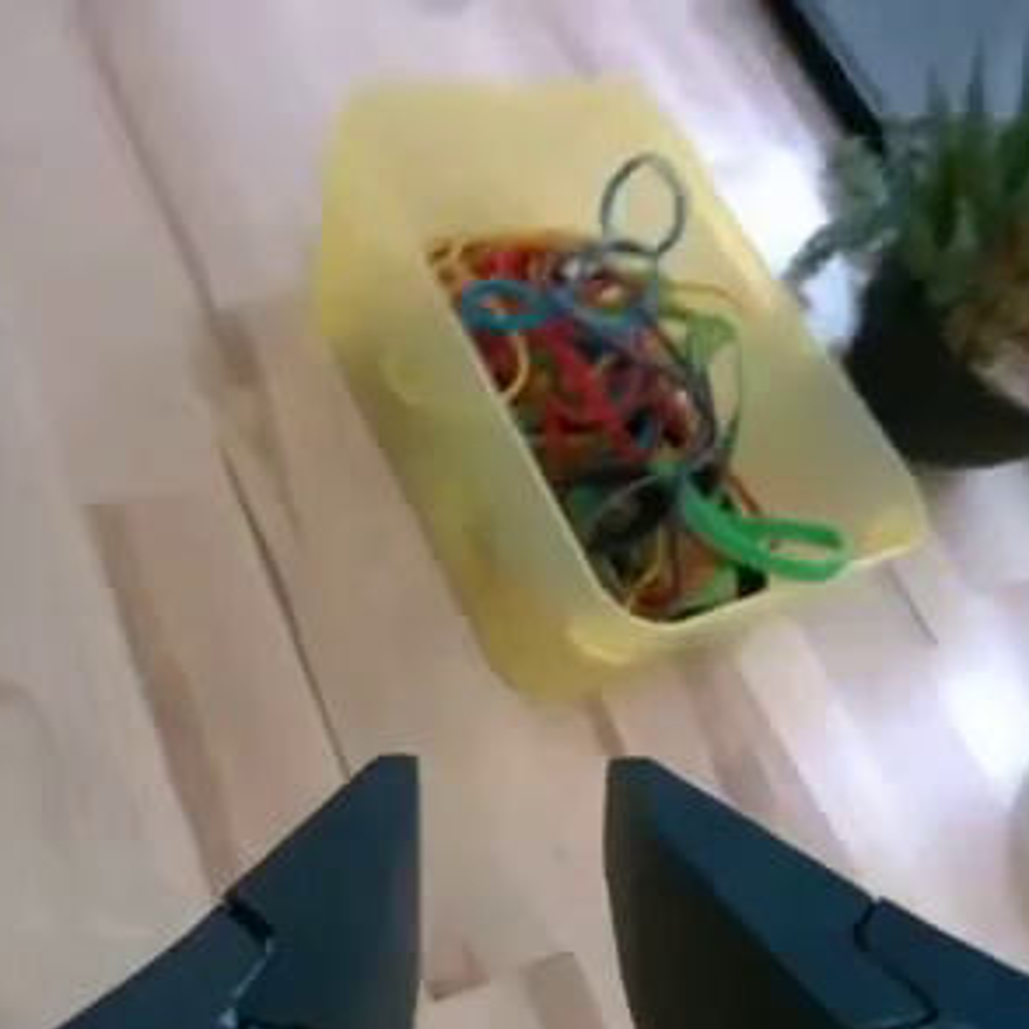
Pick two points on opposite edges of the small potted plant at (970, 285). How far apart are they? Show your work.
Real size ≈ 12.5 cm
Opposite edges: (926, 113), (1014, 455)
Size in the image = √((1014 − 926)² + (455 − 113)²) = 353 px
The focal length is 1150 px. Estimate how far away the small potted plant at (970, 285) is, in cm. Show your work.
Distance from the camera = focal length × real size / size in the image = 1150 × 12.5 / 353 = 40.7 cm
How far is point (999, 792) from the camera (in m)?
0.387
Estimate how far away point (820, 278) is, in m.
0.488
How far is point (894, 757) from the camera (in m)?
0.376
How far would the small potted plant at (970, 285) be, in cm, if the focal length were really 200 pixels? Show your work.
Distance from the camera = focal length × real size / size in the image = 200 × 12.5 / 353 = 7.1 cm
